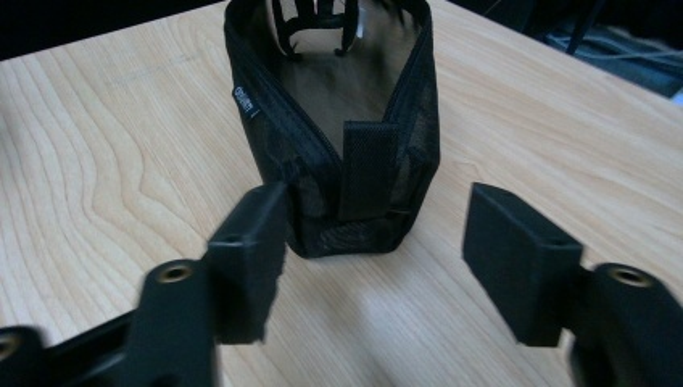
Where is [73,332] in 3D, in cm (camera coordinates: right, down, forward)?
(-11.5, 6.0, 15.0)

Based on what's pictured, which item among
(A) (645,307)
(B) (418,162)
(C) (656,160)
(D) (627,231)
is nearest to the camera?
(A) (645,307)

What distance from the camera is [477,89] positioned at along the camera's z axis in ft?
0.911

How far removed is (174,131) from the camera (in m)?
0.233

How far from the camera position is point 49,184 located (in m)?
0.201

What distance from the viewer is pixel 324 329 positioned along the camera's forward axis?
6.12 inches

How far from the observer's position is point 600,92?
0.282 metres

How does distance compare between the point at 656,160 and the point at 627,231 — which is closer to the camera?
the point at 627,231

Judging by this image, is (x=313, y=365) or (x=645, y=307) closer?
(x=645, y=307)

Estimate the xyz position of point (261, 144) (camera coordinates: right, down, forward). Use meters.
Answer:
(-0.031, -0.019, 0.137)

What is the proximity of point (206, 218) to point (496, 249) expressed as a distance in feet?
0.503

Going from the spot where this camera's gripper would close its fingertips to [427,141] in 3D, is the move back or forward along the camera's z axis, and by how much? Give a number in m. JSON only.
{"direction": "forward", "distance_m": 0.030}

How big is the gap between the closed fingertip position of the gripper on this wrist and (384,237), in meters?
0.061

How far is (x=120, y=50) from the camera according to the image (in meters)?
0.294

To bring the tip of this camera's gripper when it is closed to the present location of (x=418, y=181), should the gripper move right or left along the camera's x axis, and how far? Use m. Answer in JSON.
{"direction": "right", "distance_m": 0.023}

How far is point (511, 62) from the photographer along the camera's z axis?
0.307m

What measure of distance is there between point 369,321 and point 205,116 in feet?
0.581

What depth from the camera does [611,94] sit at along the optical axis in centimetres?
28.2

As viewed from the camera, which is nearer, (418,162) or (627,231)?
(418,162)

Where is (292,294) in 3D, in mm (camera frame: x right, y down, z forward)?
(-23, 48, 165)

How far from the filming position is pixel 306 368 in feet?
0.476

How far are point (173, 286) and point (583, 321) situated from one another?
78 mm

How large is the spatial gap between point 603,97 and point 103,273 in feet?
1.186

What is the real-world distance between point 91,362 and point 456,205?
18.1 cm

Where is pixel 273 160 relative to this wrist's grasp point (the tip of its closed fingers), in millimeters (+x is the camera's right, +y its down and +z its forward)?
(-35, -19, 25)

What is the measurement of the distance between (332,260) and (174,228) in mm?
86

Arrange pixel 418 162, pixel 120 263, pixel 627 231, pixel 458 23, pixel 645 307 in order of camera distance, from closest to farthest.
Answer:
pixel 645 307 → pixel 418 162 → pixel 120 263 → pixel 627 231 → pixel 458 23
